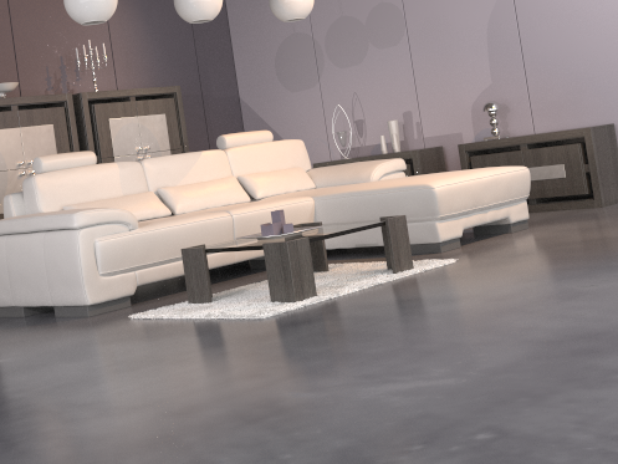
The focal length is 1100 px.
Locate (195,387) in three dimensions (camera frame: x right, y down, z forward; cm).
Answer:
(-35, 47, 343)

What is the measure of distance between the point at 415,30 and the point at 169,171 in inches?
121

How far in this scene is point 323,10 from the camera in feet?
31.4

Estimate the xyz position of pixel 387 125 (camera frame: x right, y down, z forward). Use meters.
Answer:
(0.66, -0.90, 9.33)

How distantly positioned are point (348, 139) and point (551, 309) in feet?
18.8

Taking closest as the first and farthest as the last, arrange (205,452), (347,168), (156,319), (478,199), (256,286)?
1. (205,452)
2. (156,319)
3. (256,286)
4. (478,199)
5. (347,168)

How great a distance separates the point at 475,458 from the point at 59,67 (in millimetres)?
7119

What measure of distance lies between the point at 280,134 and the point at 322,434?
24.8ft

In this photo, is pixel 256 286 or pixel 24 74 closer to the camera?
pixel 256 286

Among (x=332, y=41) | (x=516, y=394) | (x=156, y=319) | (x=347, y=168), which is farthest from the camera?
(x=332, y=41)

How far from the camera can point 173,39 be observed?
9.80m

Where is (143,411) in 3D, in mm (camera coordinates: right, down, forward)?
(-475, 510, 3191)

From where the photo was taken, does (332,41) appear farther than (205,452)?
Yes

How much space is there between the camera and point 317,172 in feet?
25.1

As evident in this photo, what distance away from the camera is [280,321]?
4539 mm

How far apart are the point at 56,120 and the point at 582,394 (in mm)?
6214

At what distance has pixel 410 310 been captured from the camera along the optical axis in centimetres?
439

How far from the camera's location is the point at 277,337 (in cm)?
415

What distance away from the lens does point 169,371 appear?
376 cm

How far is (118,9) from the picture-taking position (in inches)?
367

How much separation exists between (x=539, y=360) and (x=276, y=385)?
0.75m

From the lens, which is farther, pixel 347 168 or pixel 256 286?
pixel 347 168

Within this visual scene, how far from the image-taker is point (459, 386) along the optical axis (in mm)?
3007
